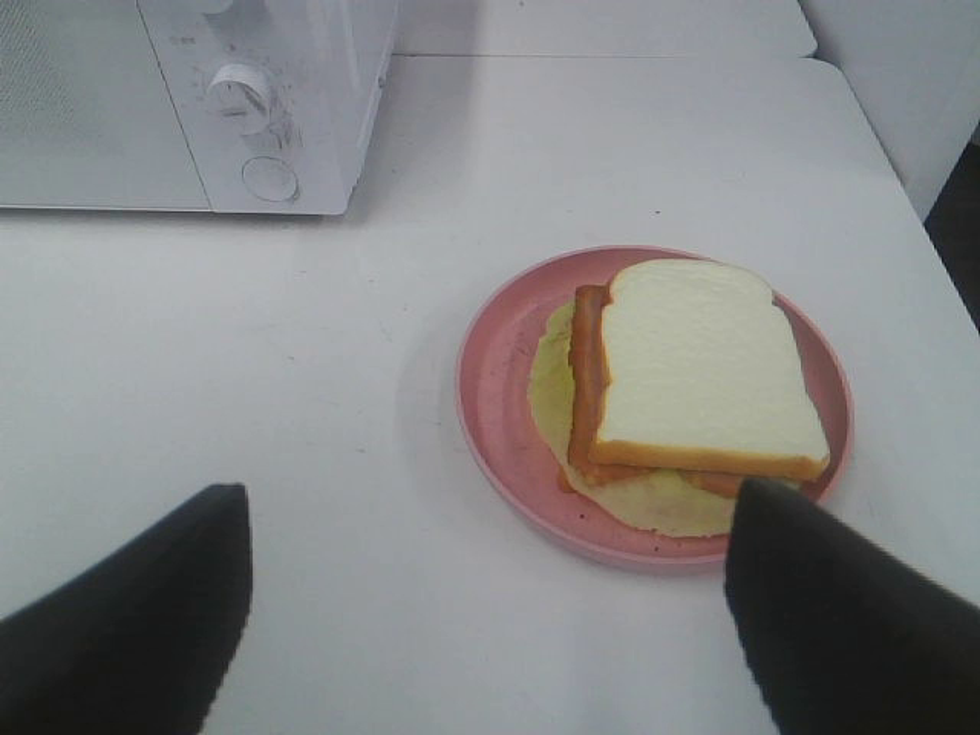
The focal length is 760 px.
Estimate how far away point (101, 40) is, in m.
0.44
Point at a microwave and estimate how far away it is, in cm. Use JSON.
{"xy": [209, 106], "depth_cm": 44.4}
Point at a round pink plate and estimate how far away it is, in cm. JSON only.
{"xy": [512, 455], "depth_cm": 40.5}
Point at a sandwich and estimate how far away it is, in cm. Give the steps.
Location: (668, 391)
Opposite edges: (551, 450), (797, 351)
Apparent span = √((797 - 551)² + (450 - 351)²) = 265 px
Real span ≈ 13.5 cm
Depth = focal length × real span / apparent span = 760 × 13.5 / 265 = 38.7 cm
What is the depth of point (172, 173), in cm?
50.3
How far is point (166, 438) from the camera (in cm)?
42.1
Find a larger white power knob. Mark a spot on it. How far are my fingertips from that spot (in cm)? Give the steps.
Where the fingertips would meet: at (491, 536), depth ≈ 12.0 cm
Larger white power knob: at (239, 91), depth ≈ 43.6 cm
Ahead = object depth - fingertip depth = 43.6 - 12.0 = 31.6 cm
Right of the fingertips ≈ -14.2 cm
Down from the fingertips ≈ -17.1 cm
Distance = √(ahead² + right² + down²) = √(31.6² + (-14.2)² + (-17.1)²) = 38.6 cm
